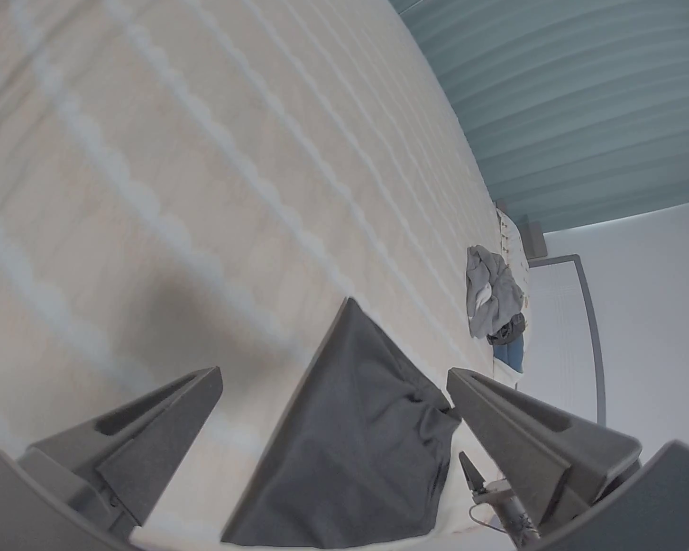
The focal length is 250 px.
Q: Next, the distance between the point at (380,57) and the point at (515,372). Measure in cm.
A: Around 92.3 centimeters
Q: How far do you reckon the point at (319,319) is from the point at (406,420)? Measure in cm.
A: Around 17.0 centimeters
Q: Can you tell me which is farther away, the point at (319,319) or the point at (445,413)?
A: The point at (445,413)
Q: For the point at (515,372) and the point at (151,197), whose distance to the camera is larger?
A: The point at (515,372)
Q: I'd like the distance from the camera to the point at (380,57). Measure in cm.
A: Around 39.7 centimeters
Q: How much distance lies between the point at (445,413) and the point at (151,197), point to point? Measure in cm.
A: Around 44.8 centimeters
